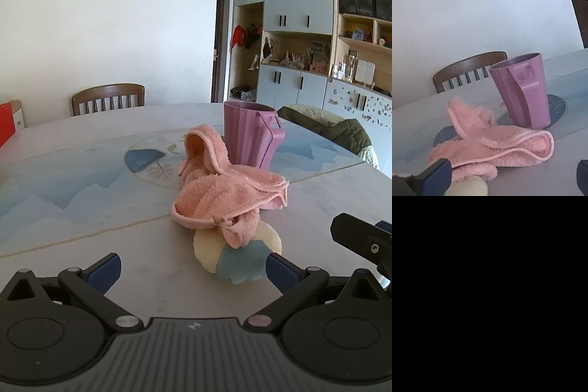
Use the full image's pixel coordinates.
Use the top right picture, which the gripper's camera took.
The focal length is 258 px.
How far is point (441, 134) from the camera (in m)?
0.47
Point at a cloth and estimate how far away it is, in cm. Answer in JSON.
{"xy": [493, 144], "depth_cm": 26.0}
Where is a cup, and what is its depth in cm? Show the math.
Pixel: (522, 92)
Endpoints: (501, 98), (546, 89)
Size in the image = √((546 - 501)² + (98 - 89)²) = 46 px
Real size ≈ 6.2 cm
Depth = focal length · real size / size in the image = 258 · 6.2 / 46 = 34.8 cm
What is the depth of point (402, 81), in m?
1.43
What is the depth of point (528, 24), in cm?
151.4
